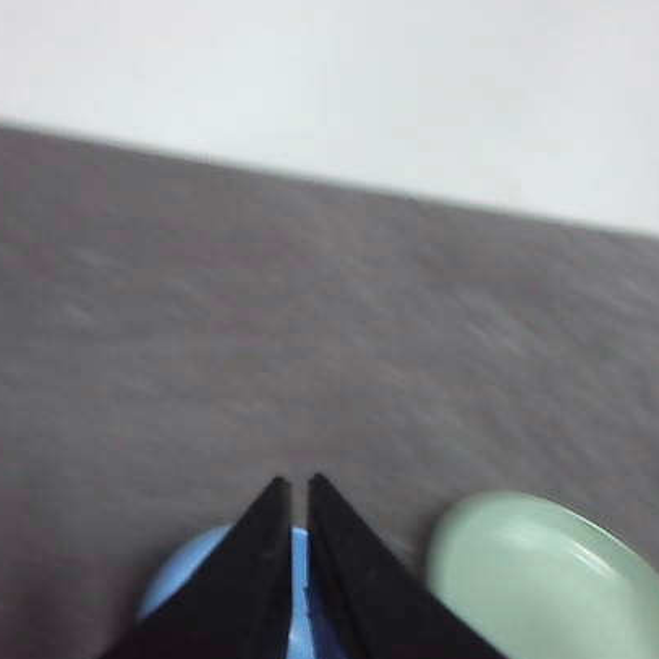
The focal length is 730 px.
I need to know whether the green plate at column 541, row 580 is less than 30 centimetres from the hand's fingertips.
Answer:
No
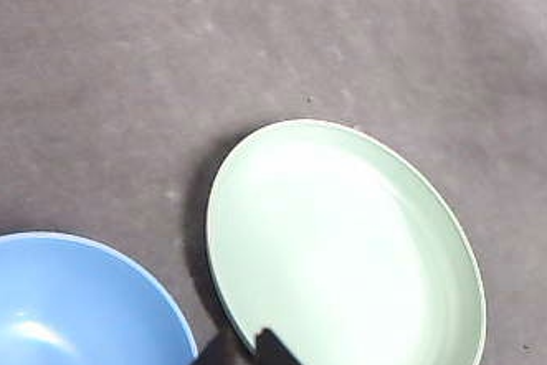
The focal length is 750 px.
I need to know whether the blue bowl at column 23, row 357 is less than 13 centimetres from the hand's fingertips.
Answer:
No
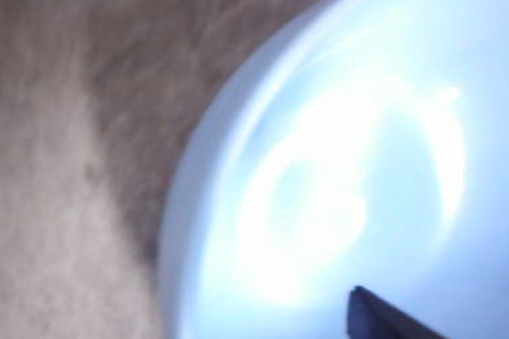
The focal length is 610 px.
I need to know whether the blue bowl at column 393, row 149 is less than 10 centimetres from the hand's fingertips.
Answer:
Yes
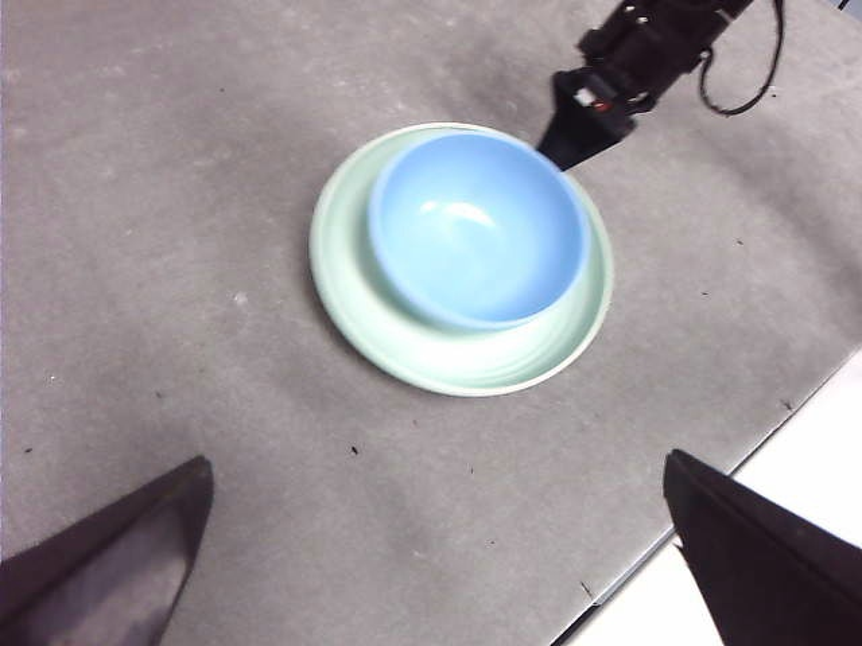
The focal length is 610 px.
I need to know whether the green plate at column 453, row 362 is less than 40 centimetres from the hand's fingertips.
Answer:
Yes
